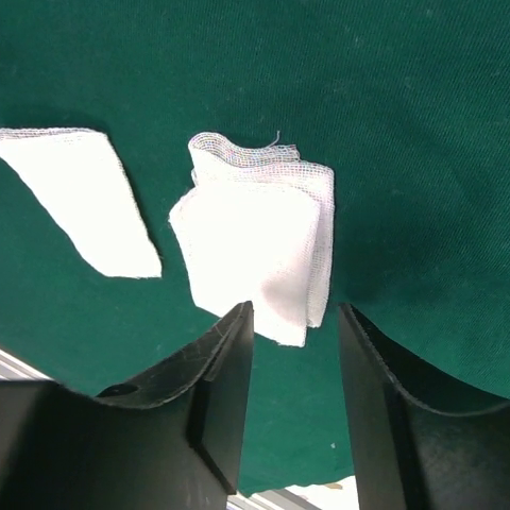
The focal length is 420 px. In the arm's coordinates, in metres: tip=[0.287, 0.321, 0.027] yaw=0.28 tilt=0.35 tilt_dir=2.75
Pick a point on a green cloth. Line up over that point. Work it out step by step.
Green cloth: at (468, 121)
Where the gripper would land: (303, 290)
Error right in the picture ≈ 0.043 m
Error up in the picture ≈ 0.070 m
Picture right, in the arm's axes = (cos(yaw), sin(yaw)) = (cos(0.28), sin(0.28)) = (0.961, 0.276)
Picture up, in the arm's axes = (-sin(yaw), cos(yaw)) = (-0.276, 0.961)
Move = error right * picture right + error up * picture up = 0.043 * (0.961, 0.276) + 0.070 * (-0.276, 0.961) = (0.022, 0.079) m
Goal = tip + move = (0.287, 0.321) + (0.022, 0.079) = (0.309, 0.400) m
Length of the move = sqrt(0.022^2 + 0.079^2) = 0.082 m
Lined up before the move (within 0.02 m)? 0.082 >= 0.02, so no
